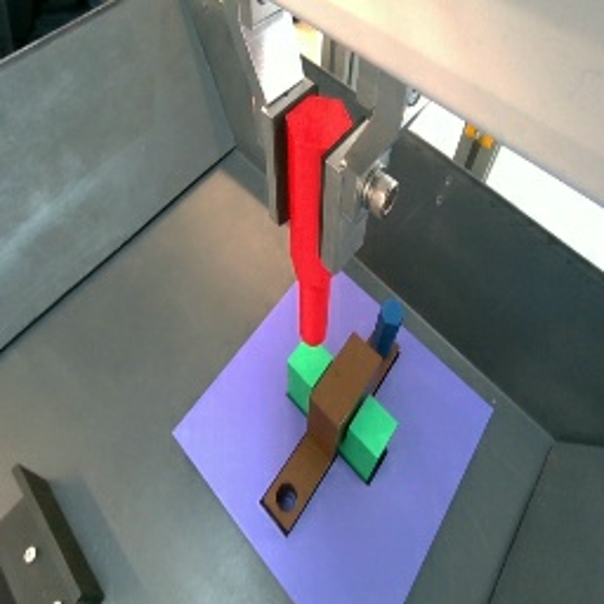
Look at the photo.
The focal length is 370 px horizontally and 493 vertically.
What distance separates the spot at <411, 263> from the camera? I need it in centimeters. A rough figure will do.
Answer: Approx. 46 cm
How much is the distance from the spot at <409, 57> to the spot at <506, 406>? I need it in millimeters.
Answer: Approx. 442 mm
